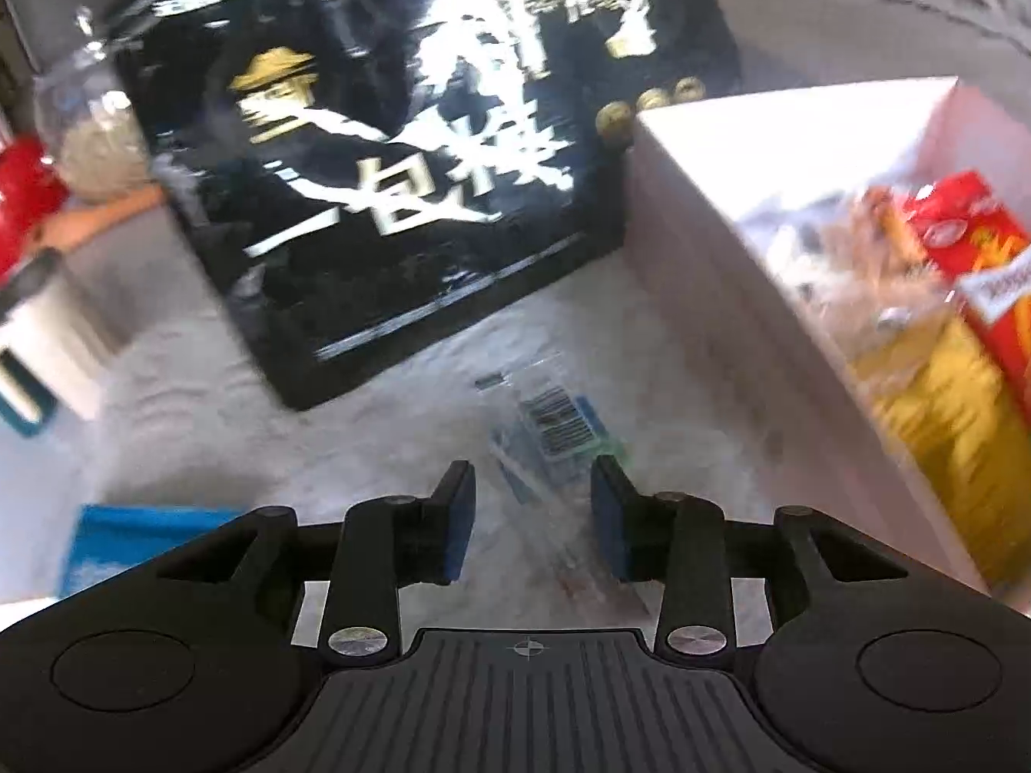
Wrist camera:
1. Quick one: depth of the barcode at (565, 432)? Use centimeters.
19.0 cm
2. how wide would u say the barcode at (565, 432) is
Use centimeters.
1.6 cm
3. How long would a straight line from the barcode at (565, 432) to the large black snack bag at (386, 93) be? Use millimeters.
126 mm
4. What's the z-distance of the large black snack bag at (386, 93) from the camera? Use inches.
6.7 in
